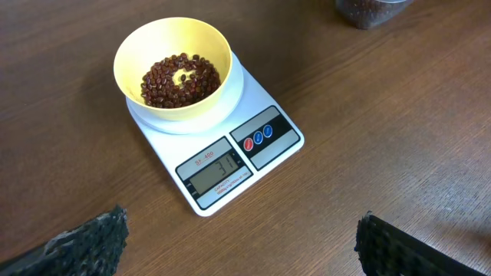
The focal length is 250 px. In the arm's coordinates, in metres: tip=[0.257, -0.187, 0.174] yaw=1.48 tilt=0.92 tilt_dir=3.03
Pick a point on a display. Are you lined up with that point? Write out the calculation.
Display: at (224, 165)
Going straight down, the gripper lands at: (240, 248)
Offset right in the picture ≈ -0.020 m
Offset up in the picture ≈ 0.085 m
Picture right, in the arm's axes = (cos(yaw), sin(yaw)) = (cos(1.48), sin(1.48)) = (0.091, 0.996)
Picture up, in the arm's axes = (-sin(yaw), cos(yaw)) = (-0.996, 0.091)
Move = offset right × picture right + offset up × picture up = -0.020 × (0.091, 0.996) + 0.085 × (-0.996, 0.091) = (-0.086, -0.012) m
Target = tip + move = (0.257, -0.187) + (-0.086, -0.012) = (0.171, -0.199) m
Length of the move = √((-0.086)² + (-0.012)²) = 0.087 m
Lined up (within 0.02 m)? 0.087 ≥ 0.02, so no
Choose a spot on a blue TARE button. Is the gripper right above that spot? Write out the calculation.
Blue TARE button: at (268, 129)
Going straight down, the gripper lands at: (240, 248)
Offset right in the picture ≈ 0.031 m
Offset up in the picture ≈ 0.130 m
Picture right, in the arm's axes = (cos(yaw), sin(yaw)) = (cos(1.48), sin(1.48)) = (0.091, 0.996)
Picture up, in the arm's axes = (-sin(yaw), cos(yaw)) = (-0.996, 0.091)
Move = offset right × picture right + offset up × picture up = 0.031 × (0.091, 0.996) + 0.130 × (-0.996, 0.091) = (-0.127, 0.043) m
Target = tip + move = (0.257, -0.187) + (-0.127, 0.043) = (0.130, -0.144) m
Length of the move = √((-0.127)² + 0.043²) = 0.134 m
Lined up (within 0.02 m)? 0.134 ≥ 0.02, so no
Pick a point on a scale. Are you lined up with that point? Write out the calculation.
Scale: at (219, 149)
Going straight down, the gripper lands at: (240, 248)
Offset right in the picture ≈ -0.026 m
Offset up in the picture ≈ 0.102 m
Picture right, in the arm's axes = (cos(yaw), sin(yaw)) = (cos(1.48), sin(1.48)) = (0.091, 0.996)
Picture up, in the arm's axes = (-sin(yaw), cos(yaw)) = (-0.996, 0.091)
Move = offset right × picture right + offset up × picture up = -0.026 × (0.091, 0.996) + 0.102 × (-0.996, 0.091) = (-0.104, -0.017) m
Target = tip + move = (0.257, -0.187) + (-0.104, -0.017) = (0.153, -0.204) m
Length of the move = √((-0.104)² + (-0.017)²) = 0.105 m
Lined up (within 0.02 m)? 0.105 ≥ 0.02, so no
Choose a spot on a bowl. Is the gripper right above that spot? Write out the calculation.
Bowl: at (173, 35)
Going straight down, the gripper lands at: (240, 248)
Offset right in the picture ≈ -0.083 m
Offset up in the picture ≈ 0.223 m
Picture right, in the arm's axes = (cos(yaw), sin(yaw)) = (cos(1.48), sin(1.48)) = (0.091, 0.996)
Picture up, in the arm's axes = (-sin(yaw), cos(yaw)) = (-0.996, 0.091)
Move = offset right × picture right + offset up × picture up = -0.083 × (0.091, 0.996) + 0.223 × (-0.996, 0.091) = (-0.230, -0.062) m
Target = tip + move = (0.257, -0.187) + (-0.230, -0.062) = (0.027, -0.249) m
Length of the move = √((-0.230)² + (-0.062)²) = 0.238 m
Lined up (within 0.02 m)? 0.238 ≥ 0.02, so no
